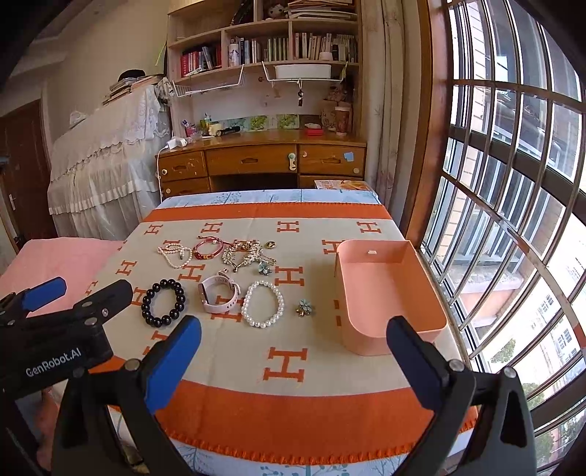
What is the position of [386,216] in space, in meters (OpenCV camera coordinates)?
(0.225, -0.088, 0.508)

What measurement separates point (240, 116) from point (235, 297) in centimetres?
152.7

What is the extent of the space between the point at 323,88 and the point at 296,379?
1609 mm

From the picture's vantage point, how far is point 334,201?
1.895 ft

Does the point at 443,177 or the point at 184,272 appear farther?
the point at 443,177

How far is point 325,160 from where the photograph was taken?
1.041m

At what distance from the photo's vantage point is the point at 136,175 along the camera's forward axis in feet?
3.426

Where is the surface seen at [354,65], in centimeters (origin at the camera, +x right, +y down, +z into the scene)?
(34.2, -104.8, 89.3)

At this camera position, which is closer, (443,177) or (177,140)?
(443,177)

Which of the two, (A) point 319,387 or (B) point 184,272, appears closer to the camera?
(A) point 319,387

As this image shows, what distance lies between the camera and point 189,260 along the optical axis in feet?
1.291

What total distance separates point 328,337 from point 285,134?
4.004 ft

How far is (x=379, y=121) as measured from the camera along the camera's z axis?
87.5 centimetres

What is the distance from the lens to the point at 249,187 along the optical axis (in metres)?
1.222

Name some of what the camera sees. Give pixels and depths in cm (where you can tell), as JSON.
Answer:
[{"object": "black bead bracelet", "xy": [164, 302]}, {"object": "barred window", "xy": [513, 219]}, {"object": "white pearl bracelet", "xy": [263, 304]}, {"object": "small flower brooch", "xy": [304, 308], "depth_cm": 29.8}, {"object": "empty pink tray", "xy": [386, 296], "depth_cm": 31.6}, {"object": "pink smartwatch", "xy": [220, 295], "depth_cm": 32.6}]

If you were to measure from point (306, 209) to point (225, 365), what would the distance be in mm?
399

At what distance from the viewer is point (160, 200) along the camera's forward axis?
49.86 inches

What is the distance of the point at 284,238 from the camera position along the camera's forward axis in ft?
1.448
